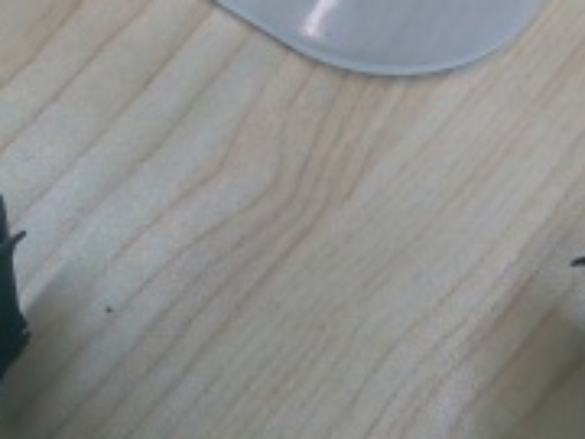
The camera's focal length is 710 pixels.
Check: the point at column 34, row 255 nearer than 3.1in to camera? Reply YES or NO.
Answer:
NO
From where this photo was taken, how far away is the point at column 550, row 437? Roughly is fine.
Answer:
Roughly 10cm
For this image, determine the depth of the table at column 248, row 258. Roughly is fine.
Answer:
Roughly 10cm
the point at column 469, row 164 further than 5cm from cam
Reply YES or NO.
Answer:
YES
